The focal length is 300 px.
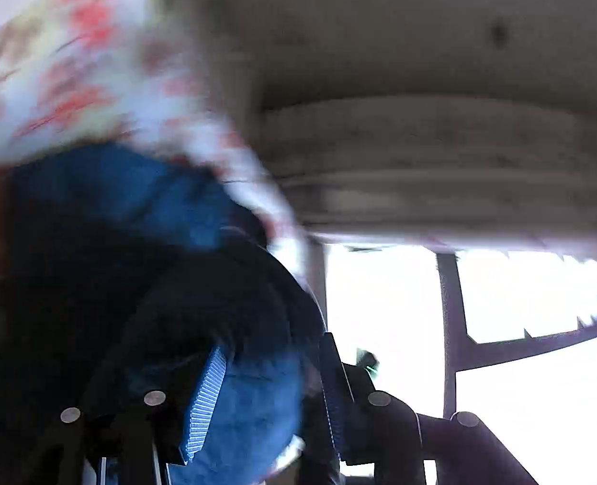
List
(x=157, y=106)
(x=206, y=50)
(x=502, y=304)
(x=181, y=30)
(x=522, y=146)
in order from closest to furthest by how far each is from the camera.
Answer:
(x=157, y=106) < (x=181, y=30) < (x=206, y=50) < (x=522, y=146) < (x=502, y=304)

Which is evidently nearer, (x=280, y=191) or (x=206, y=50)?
(x=206, y=50)

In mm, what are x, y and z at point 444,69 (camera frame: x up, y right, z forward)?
(732, 611, 969)

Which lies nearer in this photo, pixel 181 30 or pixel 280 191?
pixel 181 30

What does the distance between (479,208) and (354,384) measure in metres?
0.86

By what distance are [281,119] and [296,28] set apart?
1.222ft

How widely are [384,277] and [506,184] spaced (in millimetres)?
664

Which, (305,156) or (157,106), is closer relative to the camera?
(157,106)

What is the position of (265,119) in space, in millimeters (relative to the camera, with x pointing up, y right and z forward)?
(443, -111, 993)

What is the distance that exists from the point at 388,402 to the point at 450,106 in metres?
1.14

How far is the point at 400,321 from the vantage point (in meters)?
1.14

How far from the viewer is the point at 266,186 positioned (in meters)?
0.59

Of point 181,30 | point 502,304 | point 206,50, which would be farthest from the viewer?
point 502,304

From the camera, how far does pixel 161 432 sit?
0.191 ft

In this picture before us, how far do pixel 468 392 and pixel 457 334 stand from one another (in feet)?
0.80

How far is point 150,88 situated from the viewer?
0.876 ft

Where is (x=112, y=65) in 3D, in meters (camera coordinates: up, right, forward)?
(0.181, -0.177, 0.210)

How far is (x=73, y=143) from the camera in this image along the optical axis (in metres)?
0.17

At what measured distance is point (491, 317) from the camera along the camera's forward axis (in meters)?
1.01

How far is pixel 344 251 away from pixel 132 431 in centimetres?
118.1

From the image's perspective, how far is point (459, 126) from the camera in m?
0.93

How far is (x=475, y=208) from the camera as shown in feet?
2.48

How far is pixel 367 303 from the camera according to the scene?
122.5 centimetres
